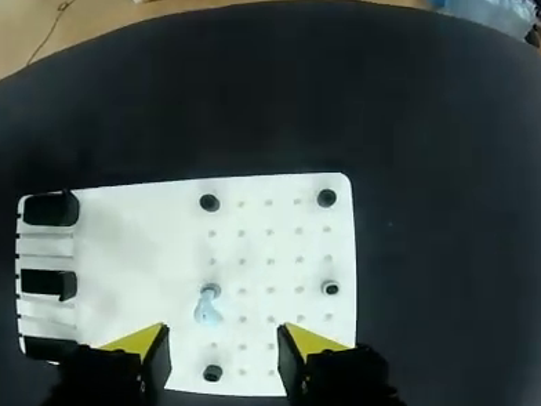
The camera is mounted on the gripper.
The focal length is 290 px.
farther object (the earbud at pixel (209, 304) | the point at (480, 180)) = point at (480, 180)
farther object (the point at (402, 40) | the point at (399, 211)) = point at (402, 40)
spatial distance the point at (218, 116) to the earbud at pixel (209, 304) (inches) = 6
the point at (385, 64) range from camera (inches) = 9
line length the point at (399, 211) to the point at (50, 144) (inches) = 12
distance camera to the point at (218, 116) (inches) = 9
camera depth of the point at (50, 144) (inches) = 9
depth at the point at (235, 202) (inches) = 8
